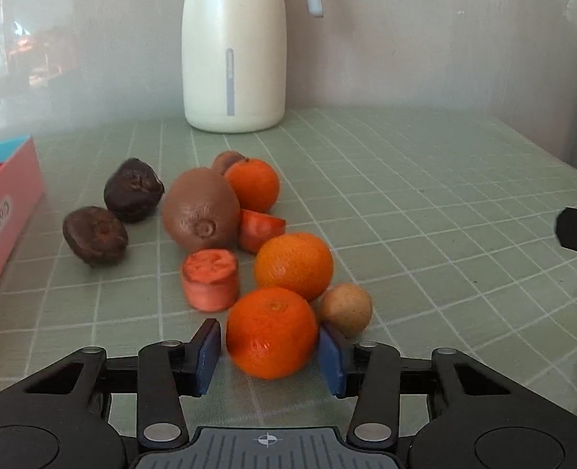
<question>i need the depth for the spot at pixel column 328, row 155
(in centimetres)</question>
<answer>36.0</answer>
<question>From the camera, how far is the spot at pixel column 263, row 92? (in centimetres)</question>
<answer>38.9</answer>
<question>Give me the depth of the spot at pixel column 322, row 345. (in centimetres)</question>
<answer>13.0</answer>
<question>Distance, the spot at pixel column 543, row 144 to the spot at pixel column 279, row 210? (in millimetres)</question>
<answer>842</answer>
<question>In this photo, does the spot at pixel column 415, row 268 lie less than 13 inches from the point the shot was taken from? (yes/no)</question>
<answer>yes</answer>
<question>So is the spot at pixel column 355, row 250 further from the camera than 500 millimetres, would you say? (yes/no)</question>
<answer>no</answer>
